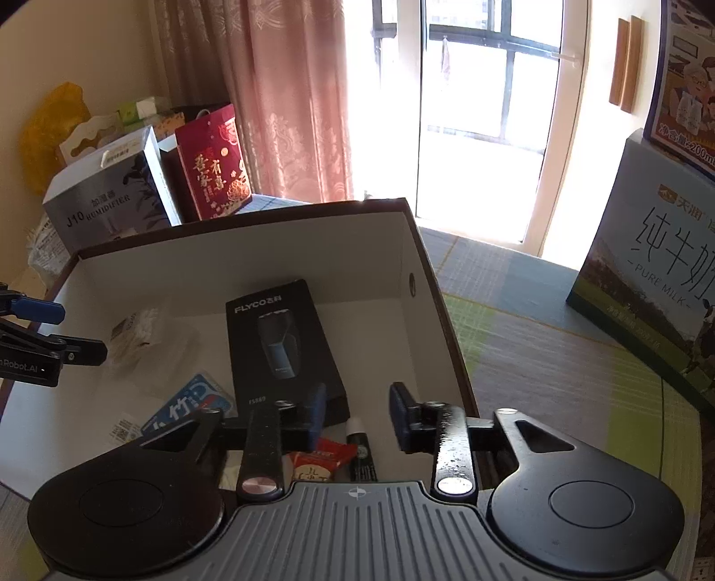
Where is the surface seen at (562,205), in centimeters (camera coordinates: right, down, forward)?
(88.4, -44.4, 119.3)

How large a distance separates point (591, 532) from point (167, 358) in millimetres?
335

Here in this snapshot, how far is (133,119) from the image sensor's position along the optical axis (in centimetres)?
90.6

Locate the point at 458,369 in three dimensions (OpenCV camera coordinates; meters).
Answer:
(0.050, 0.030, 0.159)

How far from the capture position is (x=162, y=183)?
1.025ft

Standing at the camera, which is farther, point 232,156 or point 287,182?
point 287,182

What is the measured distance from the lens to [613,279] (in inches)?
10.27

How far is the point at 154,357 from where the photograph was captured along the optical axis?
11.23 inches

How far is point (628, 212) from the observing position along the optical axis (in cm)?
21.7

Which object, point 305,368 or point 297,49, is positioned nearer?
point 305,368

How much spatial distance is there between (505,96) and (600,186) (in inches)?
20.87

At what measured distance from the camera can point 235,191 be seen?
463mm

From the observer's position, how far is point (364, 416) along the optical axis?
0.847ft

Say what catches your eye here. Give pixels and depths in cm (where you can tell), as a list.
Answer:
- black-and-white tube [360, 447]: 22.5 cm
- black FLYCO shaver carton [279, 347]: 25.5 cm
- blue packet [197, 402]
- green pure-milk carton [653, 277]
- red snack packet [320, 458]

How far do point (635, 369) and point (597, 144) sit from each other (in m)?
1.158

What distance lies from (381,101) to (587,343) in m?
1.313

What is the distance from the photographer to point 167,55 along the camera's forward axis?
3.679ft

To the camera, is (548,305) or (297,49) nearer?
(548,305)
